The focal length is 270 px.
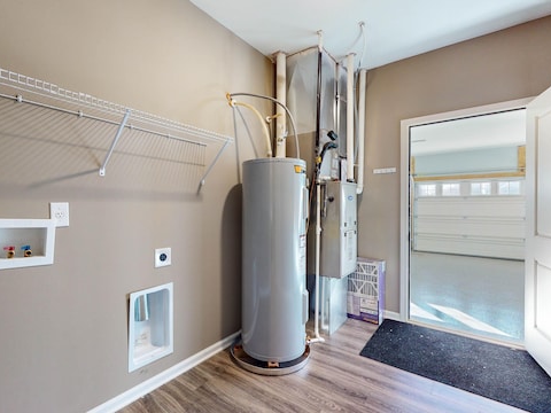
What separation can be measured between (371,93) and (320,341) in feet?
8.52

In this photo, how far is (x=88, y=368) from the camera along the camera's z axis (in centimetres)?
140

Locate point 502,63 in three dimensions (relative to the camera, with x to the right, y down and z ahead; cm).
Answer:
(192, -123, 252)

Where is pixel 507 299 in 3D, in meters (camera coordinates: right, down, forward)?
(2.88, 1.17, 3.68)

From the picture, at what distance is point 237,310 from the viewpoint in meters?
2.39

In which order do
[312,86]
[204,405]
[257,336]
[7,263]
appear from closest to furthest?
[7,263]
[204,405]
[257,336]
[312,86]

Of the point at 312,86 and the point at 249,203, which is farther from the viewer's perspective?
the point at 312,86

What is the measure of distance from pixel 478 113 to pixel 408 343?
214cm

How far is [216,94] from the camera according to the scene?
7.14 feet

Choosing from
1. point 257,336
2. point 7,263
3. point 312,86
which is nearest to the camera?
point 7,263

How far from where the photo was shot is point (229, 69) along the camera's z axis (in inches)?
90.7

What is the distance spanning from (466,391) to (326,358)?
0.88 metres

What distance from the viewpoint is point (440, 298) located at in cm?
366

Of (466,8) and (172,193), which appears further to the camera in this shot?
(466,8)

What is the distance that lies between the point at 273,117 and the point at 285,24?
2.44ft

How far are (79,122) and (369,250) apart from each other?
2.85 meters

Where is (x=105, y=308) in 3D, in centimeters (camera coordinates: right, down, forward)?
(-98, 58, 147)

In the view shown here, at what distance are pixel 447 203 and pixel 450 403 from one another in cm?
633

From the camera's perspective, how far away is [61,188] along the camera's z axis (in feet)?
4.26

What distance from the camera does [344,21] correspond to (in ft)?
7.51

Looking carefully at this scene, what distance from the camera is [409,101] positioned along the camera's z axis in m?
2.91

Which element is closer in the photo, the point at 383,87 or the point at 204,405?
the point at 204,405

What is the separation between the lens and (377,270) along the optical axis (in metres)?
2.89
